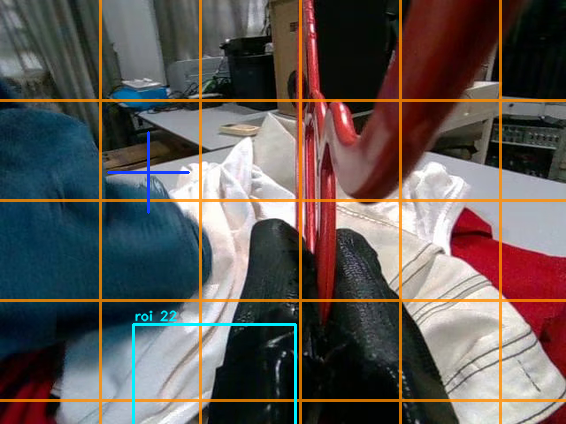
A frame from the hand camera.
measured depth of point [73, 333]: 22.7 centimeters
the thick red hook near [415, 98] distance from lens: 5.2 centimeters
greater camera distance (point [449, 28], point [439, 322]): point [439, 322]
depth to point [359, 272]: 6.8 centimeters
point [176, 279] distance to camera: 22.8 centimeters
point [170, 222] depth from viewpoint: 22.4 centimeters
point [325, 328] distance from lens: 6.2 centimeters
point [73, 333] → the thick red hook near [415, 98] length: 24.8 centimeters
